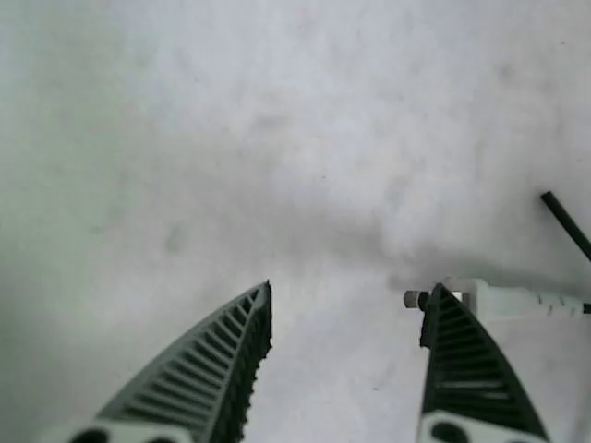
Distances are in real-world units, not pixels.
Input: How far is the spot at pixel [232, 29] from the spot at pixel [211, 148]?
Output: 3.8 cm
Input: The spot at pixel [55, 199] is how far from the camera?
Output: 14.3 cm
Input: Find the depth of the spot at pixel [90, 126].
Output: 13.9 cm
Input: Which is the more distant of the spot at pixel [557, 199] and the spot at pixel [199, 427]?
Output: The spot at pixel [557, 199]
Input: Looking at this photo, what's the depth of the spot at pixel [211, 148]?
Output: 13.8 cm
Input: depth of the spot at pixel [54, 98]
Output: 13.9 cm
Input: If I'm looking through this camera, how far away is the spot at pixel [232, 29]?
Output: 13.3 cm
